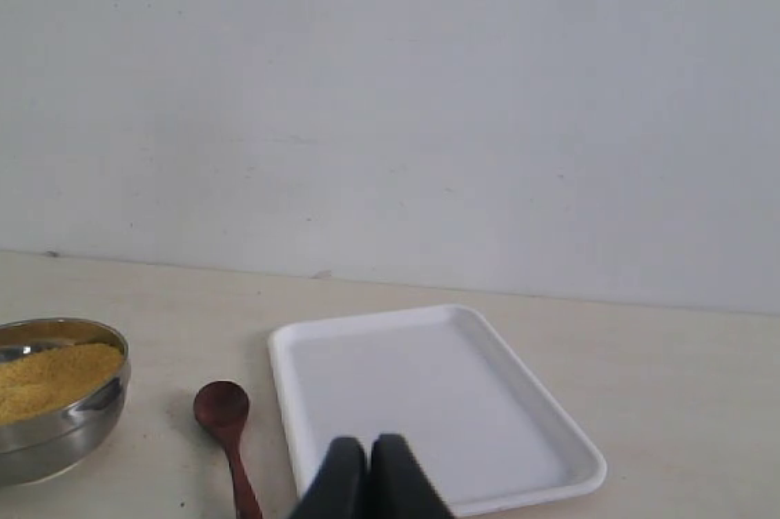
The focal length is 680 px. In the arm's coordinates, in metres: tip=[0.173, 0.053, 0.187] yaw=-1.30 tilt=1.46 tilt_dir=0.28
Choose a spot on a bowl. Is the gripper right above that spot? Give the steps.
Bowl: pixel (24, 452)
Spot straight below the gripper: below the image
Gap right in the image ≈ -0.208 m
Gap up in the image ≈ 0.229 m
Image right, in the arm's axes = (cos(yaw), sin(yaw)) = (cos(-1.30), sin(-1.30)) = (0.267, -0.964)
Image up, in the arm's axes = (-sin(yaw), cos(yaw)) = (0.964, 0.267)
Move = gap right × image right + gap up × image up = -0.208 × (0.267, -0.964) + 0.229 × (0.964, 0.267) = (0.165, 0.262) m
New position = tip + move = (0.173, 0.053) + (0.165, 0.262) = (0.338, 0.315) m
Length of the move = √(0.165² + 0.262²) = 0.310 m
Lined up (within 0.02 m)? 0.310 ≥ 0.02, so no
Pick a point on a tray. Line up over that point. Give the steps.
Tray: pixel (432, 376)
Spot straight below the gripper: below the image
Gap right in the image ≈ 0.045 m
Gap up in the image ≈ 0.379 m
Image right, in the arm's axes = (cos(yaw), sin(yaw)) = (cos(-1.30), sin(-1.30)) = (0.267, -0.964)
Image up, in the arm's axes = (-sin(yaw), cos(yaw)) = (0.964, 0.267)
Move = gap right × image right + gap up × image up = 0.045 × (0.267, -0.964) + 0.379 × (0.964, 0.267) = (0.377, 0.058) m
New position = tip + move = (0.173, 0.053) + (0.377, 0.058) = (0.550, 0.111) m
Length of the move = √(0.377² + 0.058²) = 0.381 m
Already lined up (within 0.02 m)? 0.381 ≥ 0.02, so no
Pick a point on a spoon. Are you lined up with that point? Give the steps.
Spoon: pixel (220, 403)
Spot straight below the gripper: below the image
Gap right in the image ≈ -0.117 m
Gap up in the image ≈ 0.324 m
Image right, in the arm's axes = (cos(yaw), sin(yaw)) = (cos(-1.30), sin(-1.30)) = (0.267, -0.964)
Image up, in the arm's axes = (-sin(yaw), cos(yaw)) = (0.964, 0.267)
Move = gap right × image right + gap up × image up = -0.117 × (0.267, -0.964) + 0.324 × (0.964, 0.267) = (0.281, 0.199) m
New position = tip + move = (0.173, 0.053) + (0.281, 0.199) = (0.454, 0.252) m
Length of the move = √(0.281² + 0.199²) = 0.344 m
Lined up (within 0.02 m)? 0.344 ≥ 0.02, so no
